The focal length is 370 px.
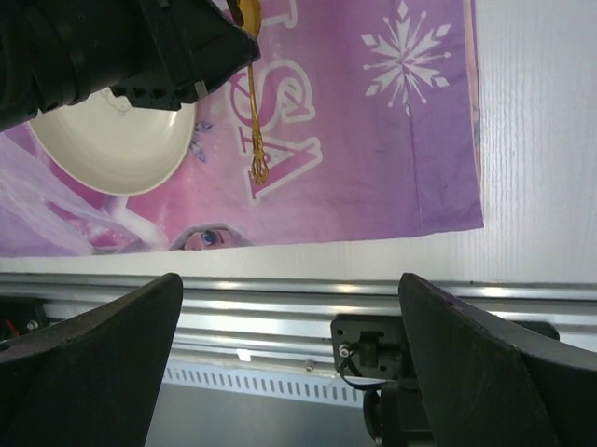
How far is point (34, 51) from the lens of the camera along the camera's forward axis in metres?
0.147

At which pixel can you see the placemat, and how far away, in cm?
[373,140], 30.0 cm

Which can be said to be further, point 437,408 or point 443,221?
point 443,221

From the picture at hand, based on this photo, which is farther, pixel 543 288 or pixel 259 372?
pixel 259 372

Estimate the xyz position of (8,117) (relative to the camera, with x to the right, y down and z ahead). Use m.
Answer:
(-0.120, -0.045, 0.150)

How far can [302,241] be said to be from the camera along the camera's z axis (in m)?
0.348

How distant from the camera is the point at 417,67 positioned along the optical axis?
274 millimetres

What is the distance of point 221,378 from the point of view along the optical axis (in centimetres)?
44.5

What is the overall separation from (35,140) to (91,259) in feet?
0.483

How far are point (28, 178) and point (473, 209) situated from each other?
47.7 centimetres

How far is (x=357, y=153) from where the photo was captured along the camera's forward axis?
1.009ft

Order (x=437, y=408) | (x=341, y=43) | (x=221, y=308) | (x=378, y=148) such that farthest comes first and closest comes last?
(x=221, y=308) → (x=378, y=148) → (x=341, y=43) → (x=437, y=408)

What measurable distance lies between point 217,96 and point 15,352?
29.1cm

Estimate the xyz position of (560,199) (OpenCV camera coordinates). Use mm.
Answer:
(203, -21, 280)

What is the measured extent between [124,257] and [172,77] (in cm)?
29.5

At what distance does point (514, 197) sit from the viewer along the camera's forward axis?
0.948 feet

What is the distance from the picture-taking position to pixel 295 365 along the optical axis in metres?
0.407

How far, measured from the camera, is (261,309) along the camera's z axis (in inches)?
15.67
